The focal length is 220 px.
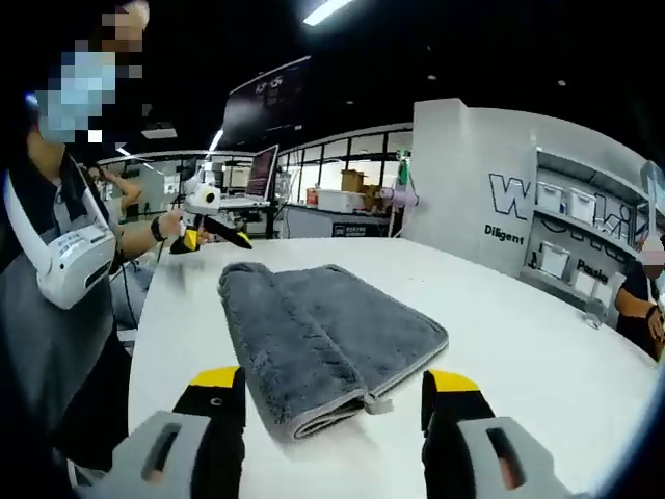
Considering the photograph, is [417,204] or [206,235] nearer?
[206,235]

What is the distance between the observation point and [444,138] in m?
2.237

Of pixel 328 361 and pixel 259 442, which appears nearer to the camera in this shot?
pixel 259 442

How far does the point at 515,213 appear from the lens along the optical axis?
189.6 centimetres

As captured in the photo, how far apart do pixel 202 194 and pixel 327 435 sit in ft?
1.629

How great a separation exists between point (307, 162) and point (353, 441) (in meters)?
6.298

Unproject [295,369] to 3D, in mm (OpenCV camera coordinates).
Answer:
(-36, 95, 185)

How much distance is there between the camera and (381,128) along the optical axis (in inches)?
138.05

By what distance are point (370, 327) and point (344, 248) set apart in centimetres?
52.8

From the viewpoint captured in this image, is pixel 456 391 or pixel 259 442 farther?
pixel 259 442

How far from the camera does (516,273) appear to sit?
75.81 inches

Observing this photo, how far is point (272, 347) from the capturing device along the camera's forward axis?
0.692 ft

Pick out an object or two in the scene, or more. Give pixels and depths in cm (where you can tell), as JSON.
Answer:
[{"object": "torso", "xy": [44, 317]}, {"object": "towel", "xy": [322, 333], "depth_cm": 24.3}]

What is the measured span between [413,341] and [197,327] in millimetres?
297

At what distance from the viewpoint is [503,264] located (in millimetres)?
2042

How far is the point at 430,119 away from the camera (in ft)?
7.452

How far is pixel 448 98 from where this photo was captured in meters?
2.006

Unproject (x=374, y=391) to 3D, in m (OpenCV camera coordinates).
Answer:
(0.039, 0.123, 0.190)
